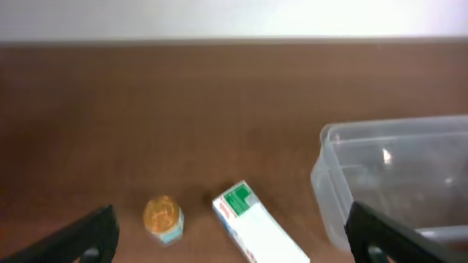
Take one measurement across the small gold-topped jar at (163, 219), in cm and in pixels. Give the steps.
Actual span ≈ 4.2 cm
Opposite edges: (150, 233), (178, 205)
Span in the image = sqrt((178 - 150)^2 + (233 - 205)^2) = 40 px
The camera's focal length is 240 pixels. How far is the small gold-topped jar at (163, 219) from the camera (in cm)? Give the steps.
Depth = focal length * actual span / span in the image = 240 * 4.2 / 40 = 25.2 cm
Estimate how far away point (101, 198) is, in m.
0.331
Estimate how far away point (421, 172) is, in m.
0.362
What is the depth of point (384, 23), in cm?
56.1
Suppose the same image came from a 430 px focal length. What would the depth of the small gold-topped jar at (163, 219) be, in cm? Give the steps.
Depth = focal length * actual span / span in the image = 430 * 4.2 / 40 = 45.1 cm
